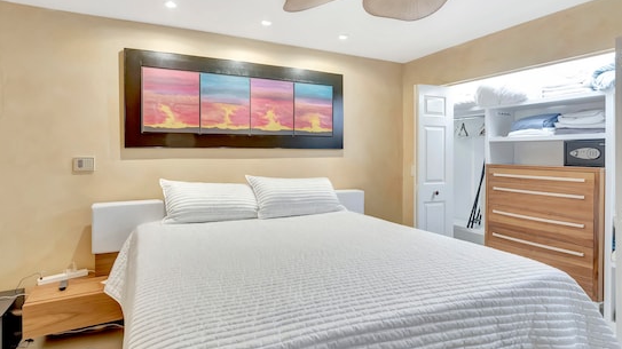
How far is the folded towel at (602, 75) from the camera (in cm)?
240.2
